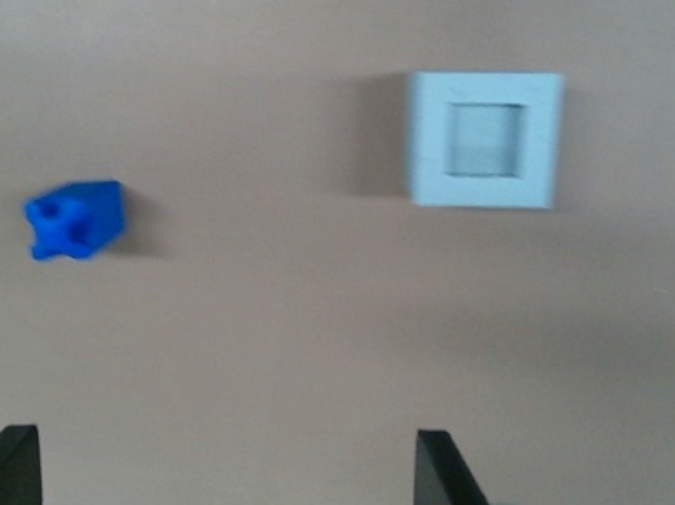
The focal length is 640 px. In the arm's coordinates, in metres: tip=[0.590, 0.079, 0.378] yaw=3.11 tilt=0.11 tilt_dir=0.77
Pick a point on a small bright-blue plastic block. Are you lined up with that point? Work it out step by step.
Small bright-blue plastic block: at (77, 219)
Spot straight below the gripper: (305, 175)
Error right in the image ≈ -0.163 m
Error up in the image ≈ -0.017 m
Image right, in the arm's axes = (cos(yaw), sin(yaw)) = (cos(3.11), sin(3.11)) = (-1.000, 0.032)
Image up, in the arm's axes = (-sin(yaw), cos(yaw)) = (-0.032, -1.000)
Move = error right × image right + error up × image up = -0.163 × (-1.000, 0.032) + (-0.017) × (-0.032, -1.000) = (0.164, 0.012) m
Target = tip + move = (0.590, 0.079) + (0.164, 0.012) = (0.754, 0.091) m
Distance to move = √(0.164² + 0.012²) = 0.164 m
Lined up (within 0.02 m)? 0.164 ≥ 0.02, so no
